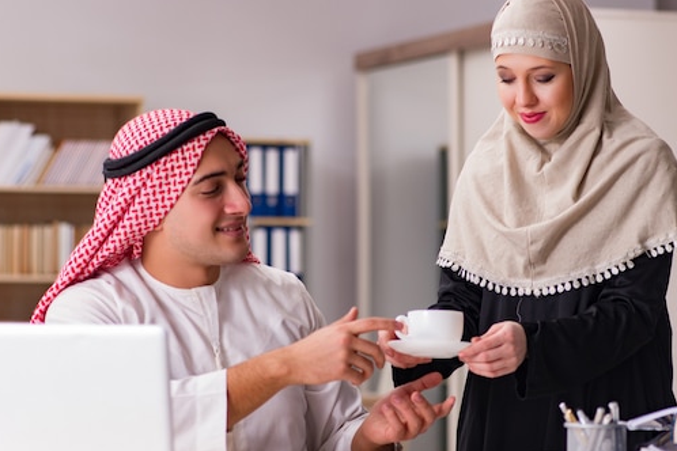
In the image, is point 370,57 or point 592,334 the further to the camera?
point 370,57

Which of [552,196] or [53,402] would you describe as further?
[552,196]

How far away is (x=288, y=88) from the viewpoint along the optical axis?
648cm

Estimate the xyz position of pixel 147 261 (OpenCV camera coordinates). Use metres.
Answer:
(-0.36, 0.07, 2.51)

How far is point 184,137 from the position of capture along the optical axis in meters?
2.42

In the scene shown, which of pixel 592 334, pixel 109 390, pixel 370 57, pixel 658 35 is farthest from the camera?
pixel 370 57

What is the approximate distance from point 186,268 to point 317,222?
400 cm

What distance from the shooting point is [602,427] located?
6.18 feet

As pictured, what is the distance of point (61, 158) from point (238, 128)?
97 centimetres

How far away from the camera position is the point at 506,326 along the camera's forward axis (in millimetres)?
2151

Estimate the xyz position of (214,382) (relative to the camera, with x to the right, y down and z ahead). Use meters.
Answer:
(-0.20, 0.26, 2.16)

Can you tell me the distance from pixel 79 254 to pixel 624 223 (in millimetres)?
999

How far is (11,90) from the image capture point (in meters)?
6.03

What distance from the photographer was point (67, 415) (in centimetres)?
175

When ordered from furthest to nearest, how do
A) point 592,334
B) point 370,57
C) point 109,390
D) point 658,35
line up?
point 370,57, point 658,35, point 592,334, point 109,390

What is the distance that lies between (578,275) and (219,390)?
0.71 metres

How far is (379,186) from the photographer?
6314 millimetres

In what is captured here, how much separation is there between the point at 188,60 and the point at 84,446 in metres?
4.70

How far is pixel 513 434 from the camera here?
7.90ft

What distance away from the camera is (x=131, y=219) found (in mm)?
2419

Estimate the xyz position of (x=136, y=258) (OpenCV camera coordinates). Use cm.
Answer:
(-39, 6, 253)

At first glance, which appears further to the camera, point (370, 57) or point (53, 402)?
point (370, 57)

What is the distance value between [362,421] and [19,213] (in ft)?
12.4
